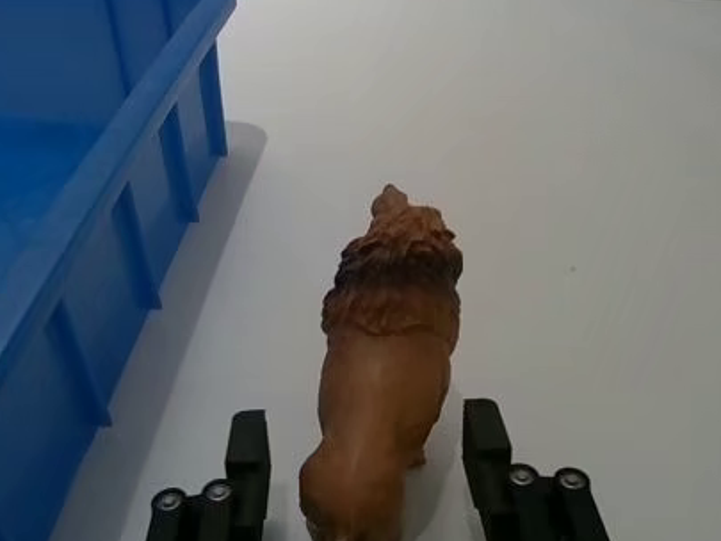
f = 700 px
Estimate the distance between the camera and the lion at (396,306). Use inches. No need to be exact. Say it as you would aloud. Six inches.
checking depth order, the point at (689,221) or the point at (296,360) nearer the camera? The point at (296,360).
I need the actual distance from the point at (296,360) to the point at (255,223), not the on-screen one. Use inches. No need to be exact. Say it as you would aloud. Three inches.
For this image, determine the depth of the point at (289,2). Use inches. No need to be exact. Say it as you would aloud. Seventeen inches.
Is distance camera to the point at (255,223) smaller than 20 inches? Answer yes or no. Yes.
